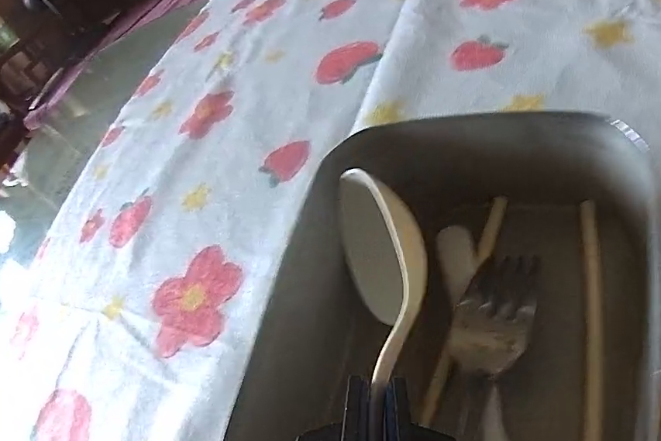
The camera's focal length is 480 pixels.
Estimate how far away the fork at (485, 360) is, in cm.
17.5
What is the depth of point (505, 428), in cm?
15.9
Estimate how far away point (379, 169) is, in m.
0.190
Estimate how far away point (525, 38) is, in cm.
26.2
